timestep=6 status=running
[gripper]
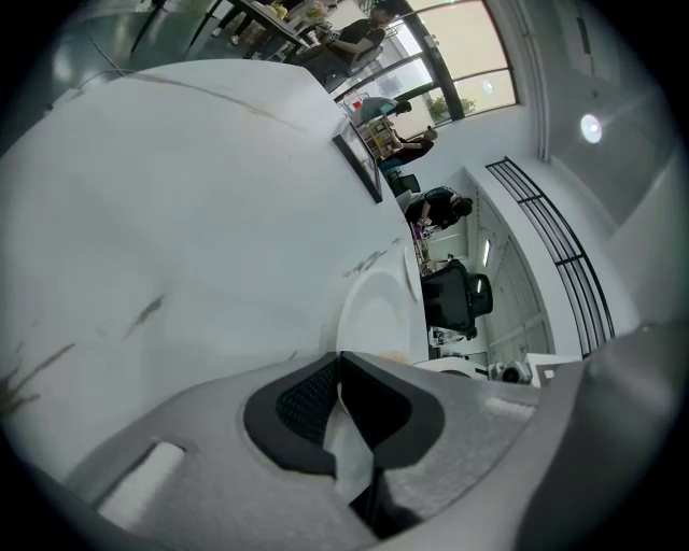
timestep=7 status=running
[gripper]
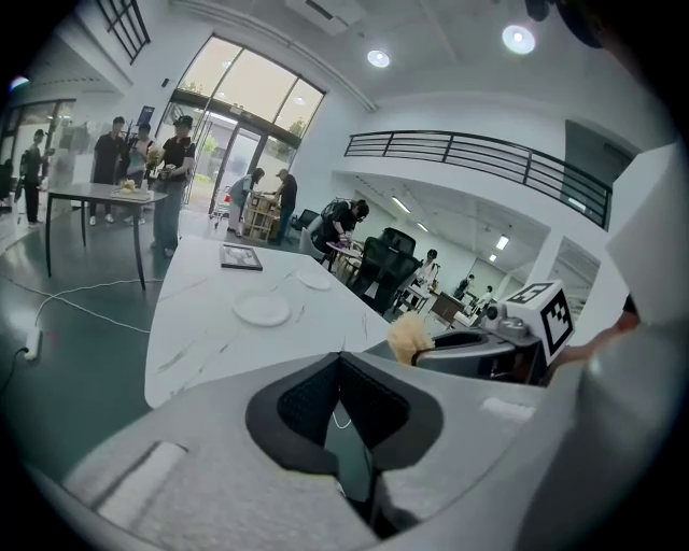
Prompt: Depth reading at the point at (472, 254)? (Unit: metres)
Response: About 4.708 meters.

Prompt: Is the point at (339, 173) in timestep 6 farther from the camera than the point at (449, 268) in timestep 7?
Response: No.

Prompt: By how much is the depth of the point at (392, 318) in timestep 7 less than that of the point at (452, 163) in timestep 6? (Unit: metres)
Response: 0.603 meters.

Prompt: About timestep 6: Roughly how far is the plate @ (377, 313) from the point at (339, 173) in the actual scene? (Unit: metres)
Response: About 0.188 meters.

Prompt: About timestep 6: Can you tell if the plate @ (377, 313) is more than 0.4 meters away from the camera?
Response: No.

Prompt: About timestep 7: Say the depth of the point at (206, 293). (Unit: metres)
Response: About 0.349 meters.

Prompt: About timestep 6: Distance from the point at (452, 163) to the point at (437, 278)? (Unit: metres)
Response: About 4.041 meters.

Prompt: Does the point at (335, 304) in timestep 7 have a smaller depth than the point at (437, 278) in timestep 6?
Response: Yes.

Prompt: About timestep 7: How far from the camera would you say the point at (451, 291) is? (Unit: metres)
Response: About 5.145 meters.

